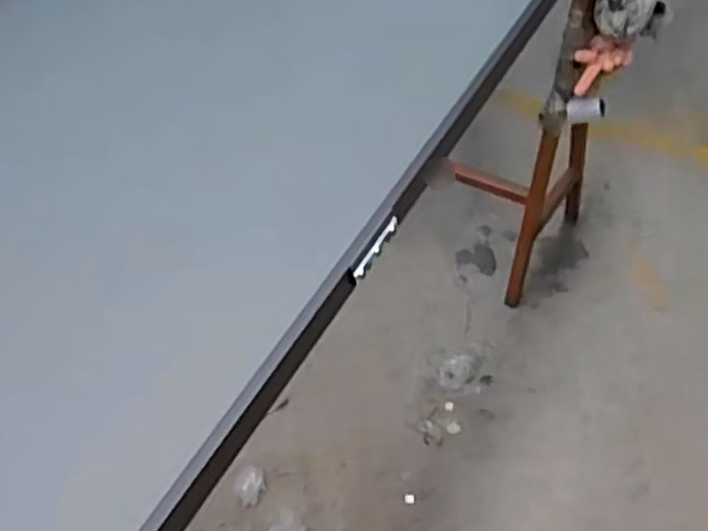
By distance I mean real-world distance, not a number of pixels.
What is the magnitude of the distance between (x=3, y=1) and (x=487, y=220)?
3.933 feet

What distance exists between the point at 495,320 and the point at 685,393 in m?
0.467

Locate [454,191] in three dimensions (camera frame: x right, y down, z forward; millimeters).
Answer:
(274, -193, 2049)

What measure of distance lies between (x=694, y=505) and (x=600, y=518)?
204 mm

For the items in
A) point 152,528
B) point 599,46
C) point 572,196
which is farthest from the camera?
point 572,196

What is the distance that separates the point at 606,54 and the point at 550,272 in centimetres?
62.9

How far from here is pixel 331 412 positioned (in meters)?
1.658

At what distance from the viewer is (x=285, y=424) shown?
1653 mm

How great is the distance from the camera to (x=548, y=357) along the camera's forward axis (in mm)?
1714

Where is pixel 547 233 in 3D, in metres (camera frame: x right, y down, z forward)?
(0.501, -0.081, 1.933)

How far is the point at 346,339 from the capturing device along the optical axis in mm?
1750

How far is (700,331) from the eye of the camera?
1692 mm

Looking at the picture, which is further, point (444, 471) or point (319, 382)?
point (319, 382)

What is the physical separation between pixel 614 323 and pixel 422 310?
1.520 ft

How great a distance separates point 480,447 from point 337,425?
312 millimetres

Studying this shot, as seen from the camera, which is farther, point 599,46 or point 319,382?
point 319,382

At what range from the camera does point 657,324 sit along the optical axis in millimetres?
1743

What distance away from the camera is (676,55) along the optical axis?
229.2cm

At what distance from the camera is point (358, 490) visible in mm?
1534

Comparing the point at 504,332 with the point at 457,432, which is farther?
the point at 504,332

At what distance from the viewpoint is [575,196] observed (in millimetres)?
1935

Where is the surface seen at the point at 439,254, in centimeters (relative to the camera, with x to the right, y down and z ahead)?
(22.4, -2.4, 196.7)

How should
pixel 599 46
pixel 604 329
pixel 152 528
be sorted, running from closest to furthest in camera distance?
pixel 152 528 < pixel 599 46 < pixel 604 329
